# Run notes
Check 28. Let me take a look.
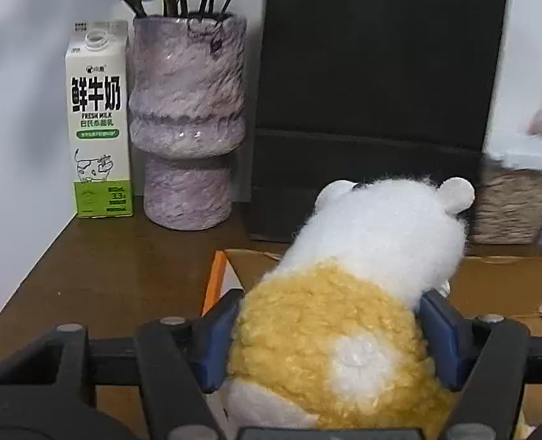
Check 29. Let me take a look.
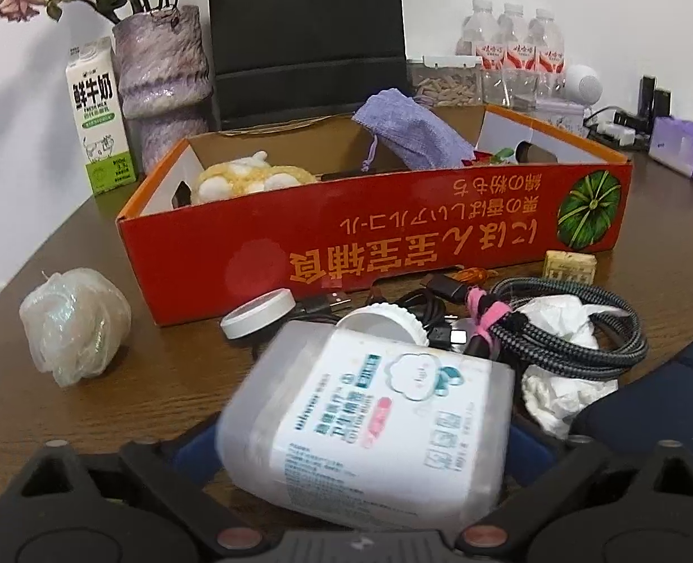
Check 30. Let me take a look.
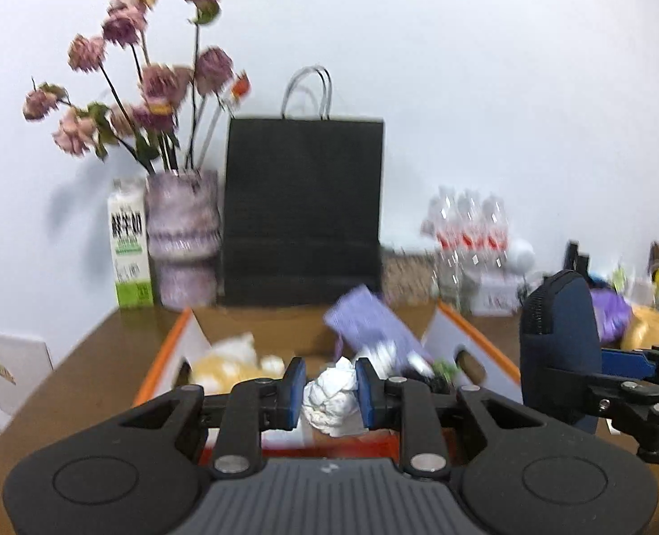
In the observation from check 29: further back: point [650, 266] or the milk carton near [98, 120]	The milk carton near [98, 120].
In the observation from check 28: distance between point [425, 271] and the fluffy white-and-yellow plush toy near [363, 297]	29 mm.
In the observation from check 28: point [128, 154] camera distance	543 mm.
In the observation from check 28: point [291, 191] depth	522 mm.
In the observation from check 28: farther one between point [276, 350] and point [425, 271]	Point [425, 271].
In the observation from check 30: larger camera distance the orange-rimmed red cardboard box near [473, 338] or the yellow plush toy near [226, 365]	The orange-rimmed red cardboard box.
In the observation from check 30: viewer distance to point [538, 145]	645 mm.
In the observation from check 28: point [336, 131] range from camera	496 mm.
